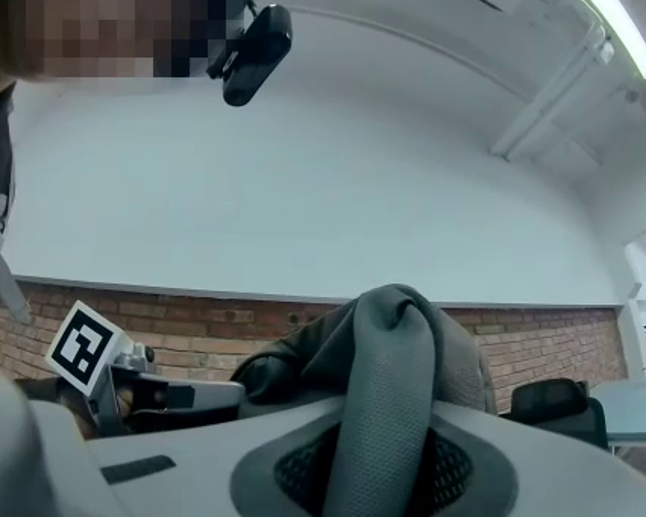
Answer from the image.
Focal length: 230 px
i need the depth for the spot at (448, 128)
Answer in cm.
146.6 cm
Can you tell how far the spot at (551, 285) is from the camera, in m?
0.964 m
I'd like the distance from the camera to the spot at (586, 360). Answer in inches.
34.0 in
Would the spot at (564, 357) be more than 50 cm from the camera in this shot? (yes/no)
yes
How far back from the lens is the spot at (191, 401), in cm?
16.2 cm
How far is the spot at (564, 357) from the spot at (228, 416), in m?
1.840 m
